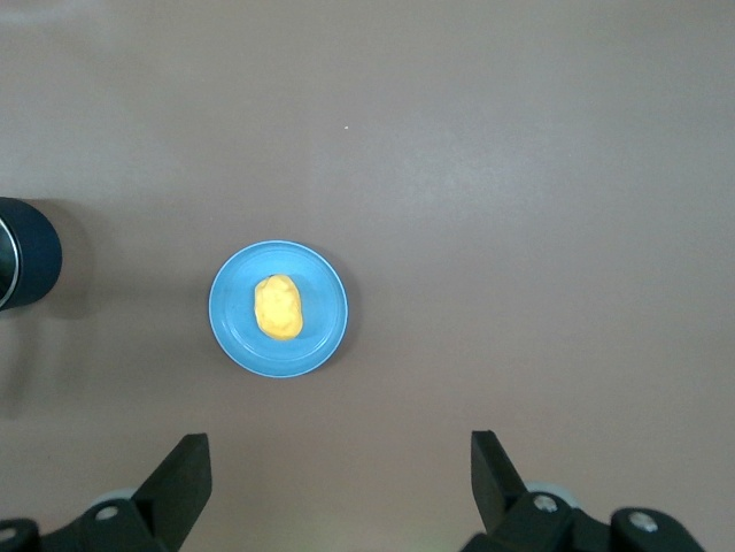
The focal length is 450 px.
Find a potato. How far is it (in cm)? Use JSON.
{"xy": [278, 308], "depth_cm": 59.2}
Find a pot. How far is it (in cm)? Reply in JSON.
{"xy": [24, 253], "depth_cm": 57.2}
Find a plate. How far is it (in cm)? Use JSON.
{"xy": [329, 311], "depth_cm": 63.4}
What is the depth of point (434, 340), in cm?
65.1
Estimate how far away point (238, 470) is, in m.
0.685
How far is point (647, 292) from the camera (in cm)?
63.4
